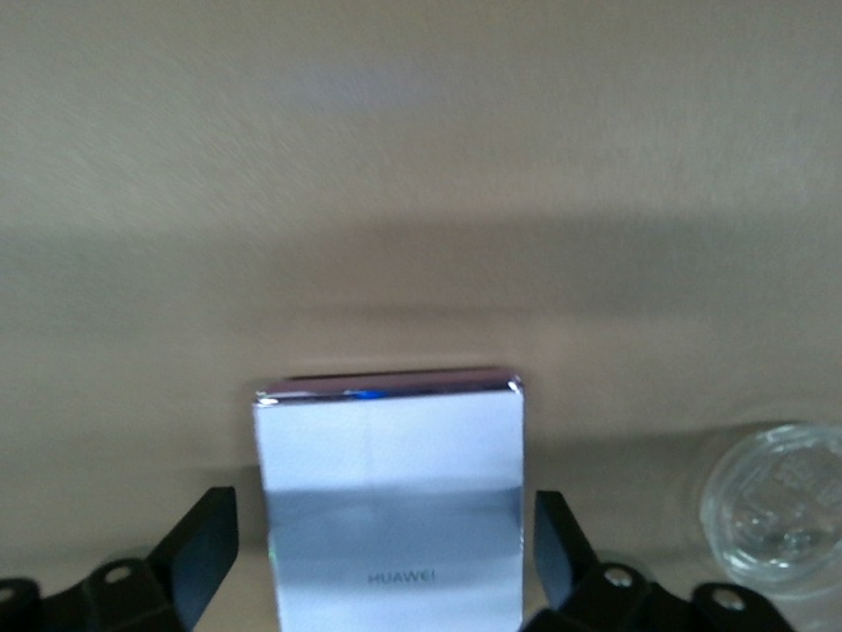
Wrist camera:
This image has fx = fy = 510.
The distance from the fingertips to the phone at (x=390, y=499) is 1.2 centimeters.
